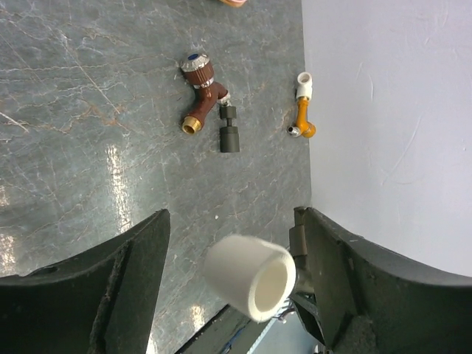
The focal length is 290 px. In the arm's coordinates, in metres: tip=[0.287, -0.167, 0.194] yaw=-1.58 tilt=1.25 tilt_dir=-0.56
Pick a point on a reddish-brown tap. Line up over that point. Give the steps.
Reddish-brown tap: at (197, 68)
Where the gripper would land: (59, 206)
Gap right in the image ≈ 0.141 m
Gap up in the image ≈ 0.167 m
Image right, in the arm's axes = (cos(yaw), sin(yaw)) = (cos(-1.58), sin(-1.58)) = (-0.009, -1.000)
Image up, in the arm's axes = (-sin(yaw), cos(yaw)) = (1.000, -0.009)
Move = gap right × image right + gap up × image up = 0.141 × (-0.009, -1.000) + 0.167 × (1.000, -0.009) = (0.166, -0.143) m
New position = tip + move = (0.287, -0.167) + (0.166, -0.143) = (0.453, -0.310) m
Distance to move = √(0.166² + (-0.143)²) = 0.219 m
Already lined up (within 0.02 m)? 0.219 ≥ 0.02, so no
